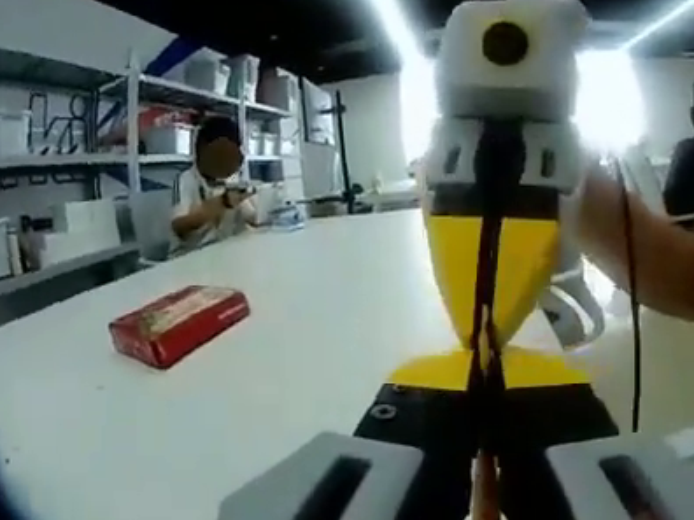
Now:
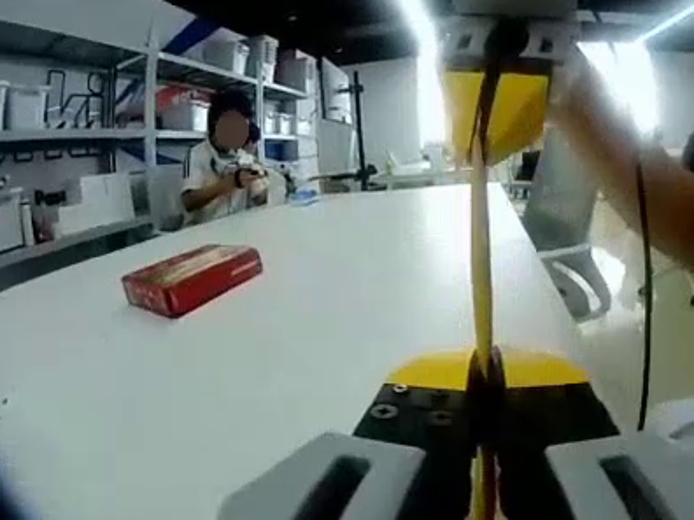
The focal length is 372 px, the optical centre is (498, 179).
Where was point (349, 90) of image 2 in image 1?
[332, 111]
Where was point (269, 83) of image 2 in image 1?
[251, 102]
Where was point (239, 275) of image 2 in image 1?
[226, 319]
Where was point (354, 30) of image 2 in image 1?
[336, 47]
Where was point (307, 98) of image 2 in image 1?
[290, 117]
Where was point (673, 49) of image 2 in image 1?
[657, 56]
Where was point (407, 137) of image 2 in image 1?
[392, 154]
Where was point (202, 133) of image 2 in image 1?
[186, 157]
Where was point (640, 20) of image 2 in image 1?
[622, 27]
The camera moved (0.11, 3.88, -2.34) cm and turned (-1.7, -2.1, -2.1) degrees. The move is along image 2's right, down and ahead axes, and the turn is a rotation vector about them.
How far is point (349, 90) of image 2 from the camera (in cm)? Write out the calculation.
Match in image 1: (332, 111)
Lens distortion: too large to triangulate
Depth by eye ≈ 223.3 cm
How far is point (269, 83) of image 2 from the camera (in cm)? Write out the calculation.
Match in image 1: (251, 102)
Lens distortion: too large to triangulate
Depth by eye ≈ 319.6 cm
